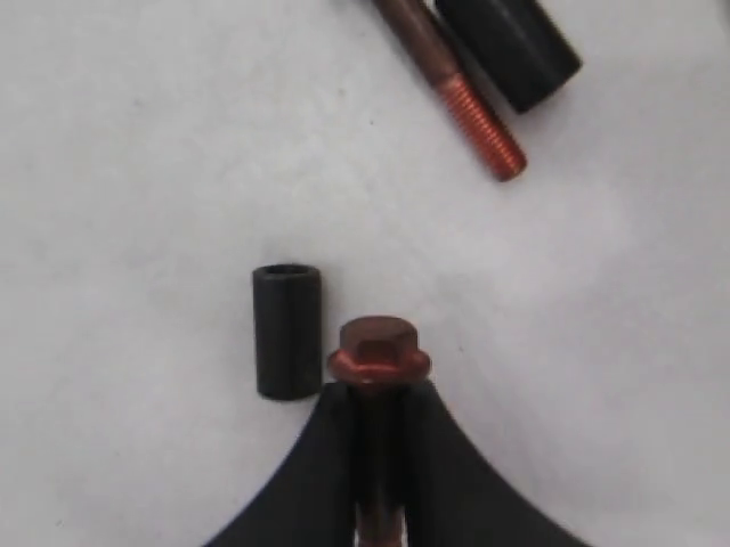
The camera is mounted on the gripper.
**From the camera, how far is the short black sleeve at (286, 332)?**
Looking through the camera, the short black sleeve at (286, 332) is about 13.8 centimetres away.

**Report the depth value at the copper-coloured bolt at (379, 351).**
From where the picture was taken, the copper-coloured bolt at (379, 351) is about 9.7 centimetres away.

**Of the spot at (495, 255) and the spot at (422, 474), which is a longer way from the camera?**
Comparing how far the spot at (495, 255) and the spot at (422, 474) are from the camera, the farther is the spot at (495, 255).

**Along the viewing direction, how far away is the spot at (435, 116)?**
From where the picture was taken, the spot at (435, 116) is about 13.9 centimetres away.

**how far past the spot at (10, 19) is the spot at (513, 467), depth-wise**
The depth gap between the spot at (10, 19) and the farther spot at (513, 467) is 3.0 centimetres.

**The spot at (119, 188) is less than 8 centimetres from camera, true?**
no

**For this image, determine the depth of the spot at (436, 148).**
From where the picture was taken, the spot at (436, 148) is about 14.1 centimetres away.

